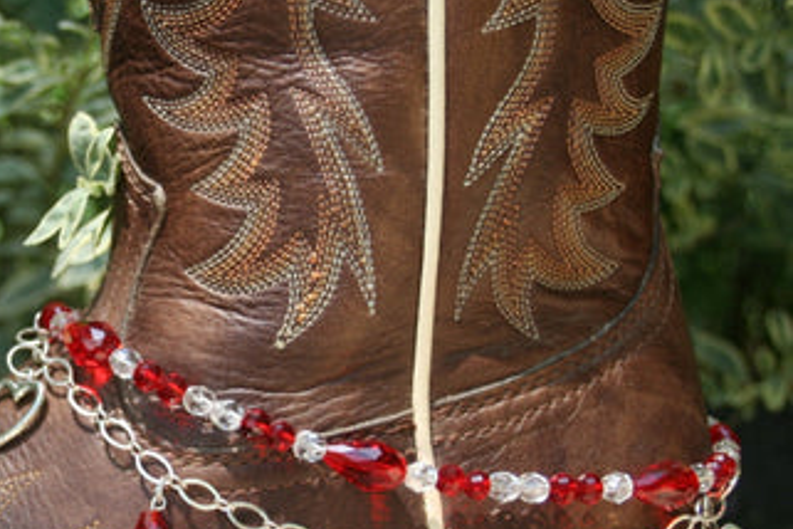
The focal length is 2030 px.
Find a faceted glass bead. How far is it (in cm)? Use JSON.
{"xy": [366, 463], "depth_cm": 38.2}
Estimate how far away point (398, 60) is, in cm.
37.1
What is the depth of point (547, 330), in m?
0.394
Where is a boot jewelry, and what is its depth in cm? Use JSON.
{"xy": [366, 468], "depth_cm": 38.2}
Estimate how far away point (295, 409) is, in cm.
38.8
